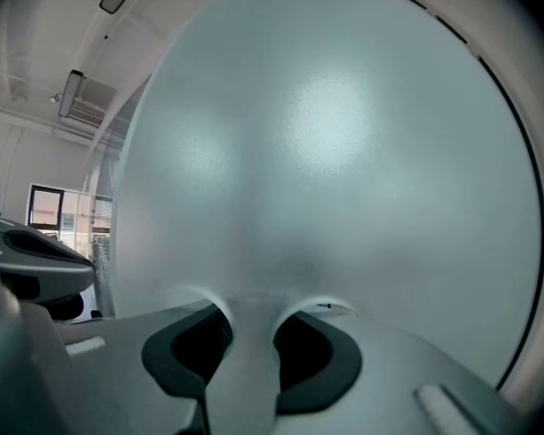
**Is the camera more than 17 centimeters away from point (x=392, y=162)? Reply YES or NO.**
YES

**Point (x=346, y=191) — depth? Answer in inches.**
9.8 inches

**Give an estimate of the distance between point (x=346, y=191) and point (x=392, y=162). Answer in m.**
0.132 meters

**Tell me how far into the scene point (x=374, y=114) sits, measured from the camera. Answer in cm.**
26.4 centimeters

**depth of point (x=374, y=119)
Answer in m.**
0.264 meters

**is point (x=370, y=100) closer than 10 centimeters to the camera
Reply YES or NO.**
NO

